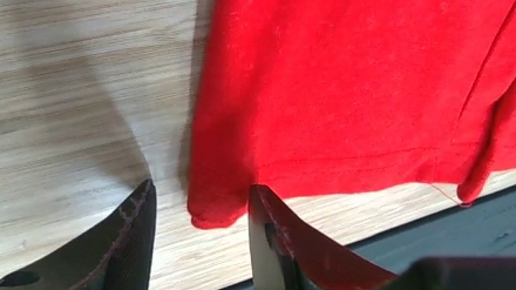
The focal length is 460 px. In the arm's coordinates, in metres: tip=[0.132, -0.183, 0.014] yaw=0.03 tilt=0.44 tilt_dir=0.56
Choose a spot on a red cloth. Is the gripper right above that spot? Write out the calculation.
Red cloth: at (399, 29)
Going straight down, the gripper lands at: (201, 183)
Error right in the image ≈ 0.068 m
Error up in the image ≈ 0.043 m
Image right, in the arm's axes = (cos(yaw), sin(yaw)) = (cos(0.03), sin(0.03)) = (1.000, 0.030)
Image up, in the arm's axes = (-sin(yaw), cos(yaw)) = (-0.030, 1.000)
Move = error right * image right + error up * image up = 0.068 * (1.000, 0.030) + 0.043 * (-0.030, 1.000) = (0.067, 0.045) m
Target = tip + move = (0.132, -0.183) + (0.067, 0.045) = (0.199, -0.138) m
Distance to move = sqrt(0.067^2 + 0.045^2) = 0.081 m
Lined up (within 0.02 m)? 0.081 >= 0.02, so no
